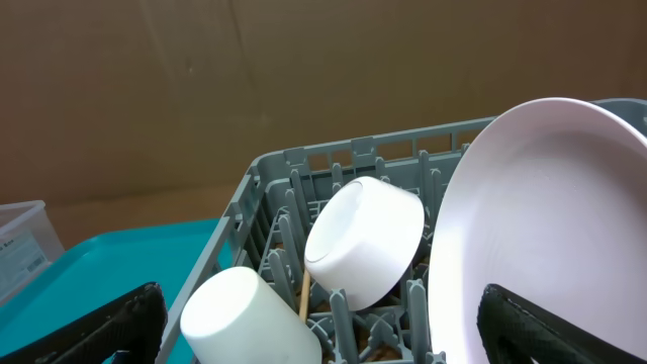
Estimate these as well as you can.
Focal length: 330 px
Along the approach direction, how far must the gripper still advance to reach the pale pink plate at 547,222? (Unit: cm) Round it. 9 centimeters more.
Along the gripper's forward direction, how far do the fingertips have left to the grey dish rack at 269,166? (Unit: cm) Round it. Estimated 35 centimeters.
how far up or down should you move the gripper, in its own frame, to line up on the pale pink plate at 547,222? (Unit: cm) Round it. Go 3 centimeters down.
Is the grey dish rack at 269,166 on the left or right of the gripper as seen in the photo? From what I can see, left.
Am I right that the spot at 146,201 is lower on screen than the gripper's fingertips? No.
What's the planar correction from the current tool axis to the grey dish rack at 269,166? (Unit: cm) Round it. It's 7 centimeters left and 10 centimeters down.
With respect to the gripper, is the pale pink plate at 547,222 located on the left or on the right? I'm going with right.
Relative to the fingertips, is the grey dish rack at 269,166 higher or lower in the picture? In the picture, the grey dish rack at 269,166 appears higher than the fingertips.
